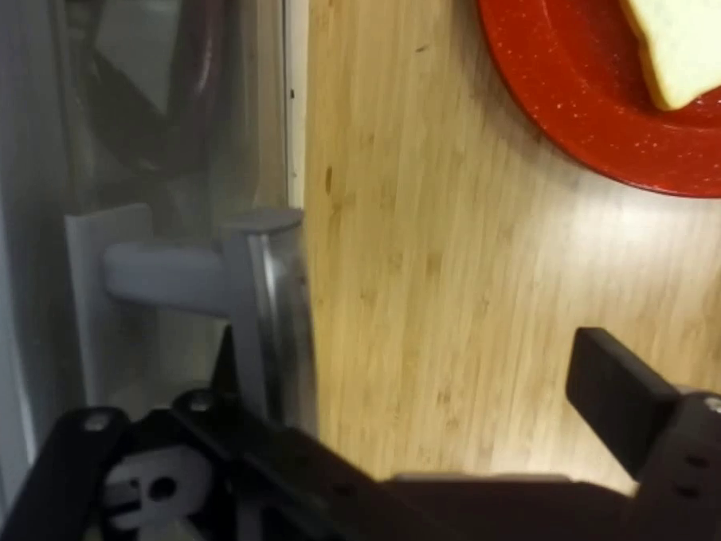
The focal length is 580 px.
(1) Give me the range from the camera to the surface at 530,529. Round it.
Solution: 9 centimeters.
(2) Give me the range from the camera to the surface at 324,88. Round it.
Solution: 35 centimeters.
(3) Give me the range from the camera to the surface at 571,284. Round it.
Solution: 37 centimeters.
(4) Give me the range from the camera to the surface at 357,280. Round it.
Solution: 37 centimeters.
